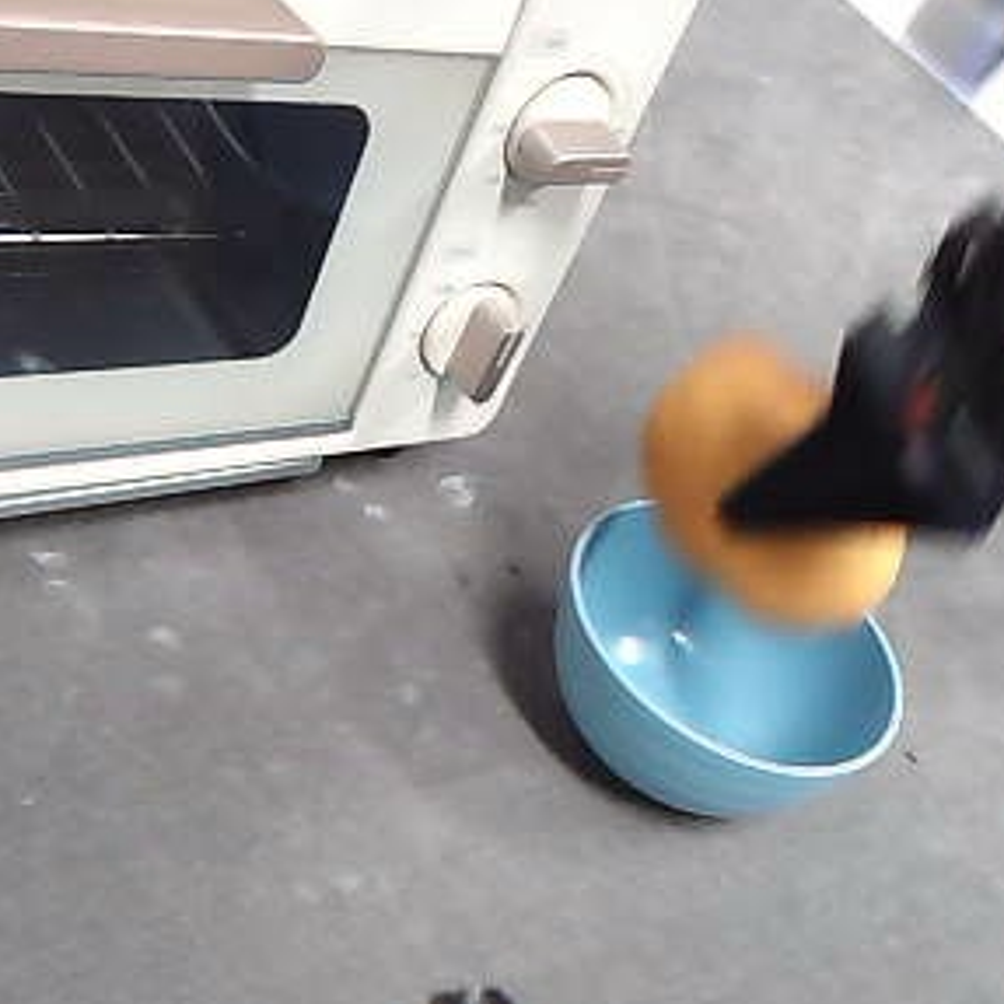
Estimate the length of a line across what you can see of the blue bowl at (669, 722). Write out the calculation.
Actual span ≈ 11.1 cm
Edges: (561, 602), (867, 765)
Span in pixels = √((867 - 561)² + (765 - 602)²) = 347 px
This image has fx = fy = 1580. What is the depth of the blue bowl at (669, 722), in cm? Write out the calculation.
Distance from the camera = focal length × actual span / span in pixels = 1580 × 11.1 / 347 = 50.5 cm
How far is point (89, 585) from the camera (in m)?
0.497
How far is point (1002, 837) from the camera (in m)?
0.586
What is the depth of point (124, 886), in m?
0.431
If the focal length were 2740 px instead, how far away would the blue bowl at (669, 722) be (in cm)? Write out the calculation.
Distance from the camera = focal length × actual span / span in pixels = 2740 × 11.1 / 347 = 87.6 cm
